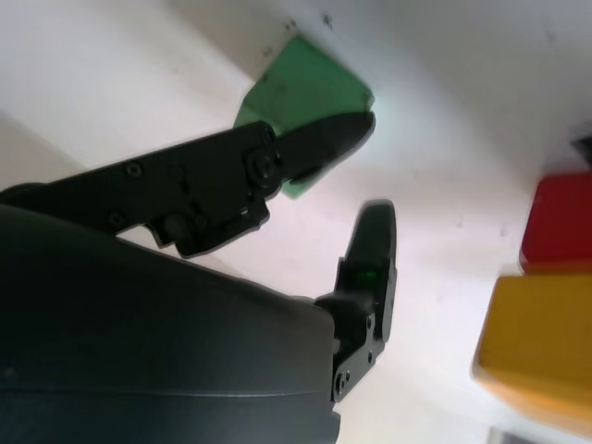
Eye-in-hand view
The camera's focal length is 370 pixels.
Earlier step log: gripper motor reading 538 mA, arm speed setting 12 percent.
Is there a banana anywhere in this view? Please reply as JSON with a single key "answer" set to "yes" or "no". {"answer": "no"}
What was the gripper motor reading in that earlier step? 538 mA
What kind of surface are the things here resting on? They are resting on a pale, whitish flat surface with shadows across it.
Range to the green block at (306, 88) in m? About 0.162m.
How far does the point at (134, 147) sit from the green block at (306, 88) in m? About 0.281m.
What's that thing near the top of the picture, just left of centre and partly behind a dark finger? It is a green block.
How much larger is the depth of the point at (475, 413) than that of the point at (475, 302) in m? About 0.442m.
